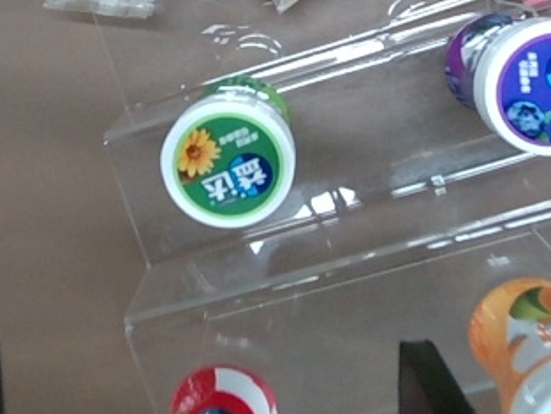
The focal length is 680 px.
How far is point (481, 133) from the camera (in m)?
0.44
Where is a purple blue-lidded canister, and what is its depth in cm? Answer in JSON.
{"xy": [541, 78], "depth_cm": 26.4}
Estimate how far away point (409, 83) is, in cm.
43.7
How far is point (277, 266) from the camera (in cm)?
45.8
